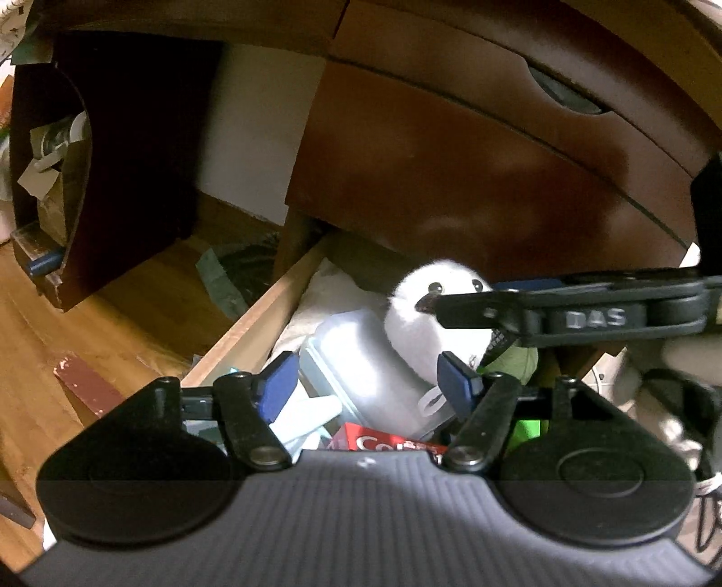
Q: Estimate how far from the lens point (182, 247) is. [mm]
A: roughly 874 mm
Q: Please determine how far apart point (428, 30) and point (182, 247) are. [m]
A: roughly 0.909 m
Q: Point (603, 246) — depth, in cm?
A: roughly 20.2 cm
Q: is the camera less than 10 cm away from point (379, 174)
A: no
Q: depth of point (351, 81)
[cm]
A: roughly 20.0 cm
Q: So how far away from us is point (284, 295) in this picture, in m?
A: roughly 0.286 m
